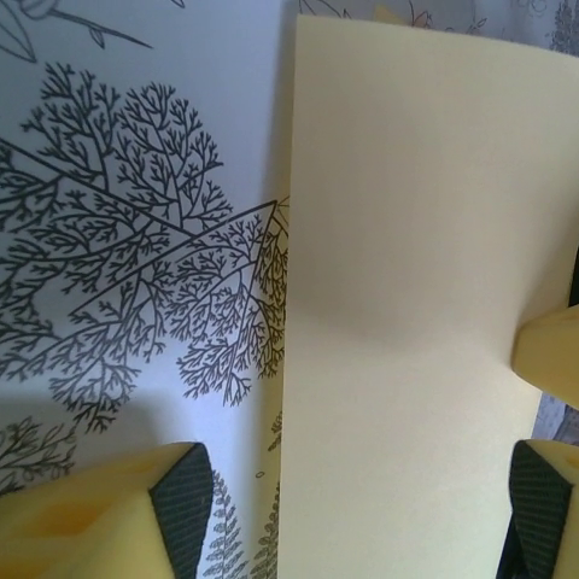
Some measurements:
For the fingertips to be even with the yellow paper sheet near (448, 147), the arm must advance 4.5 cm.
Aiming the tool tip at the yellow paper sheet without moving forward requires 2.1 cm right and 5.4 cm up.
